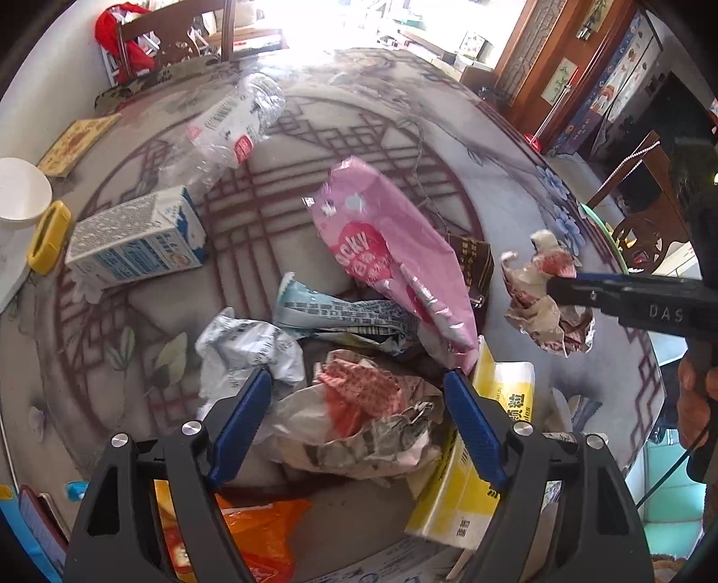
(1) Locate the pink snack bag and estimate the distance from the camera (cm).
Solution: <386, 251>, 15.8 centimeters
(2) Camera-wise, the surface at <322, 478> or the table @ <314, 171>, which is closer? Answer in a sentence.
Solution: Of the surface at <322, 478> and the table @ <314, 171>, nearest the camera position is the surface at <322, 478>.
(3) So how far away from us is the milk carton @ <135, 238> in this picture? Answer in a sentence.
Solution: Along the camera's viewing axis, the milk carton @ <135, 238> is 12.4 centimeters out.
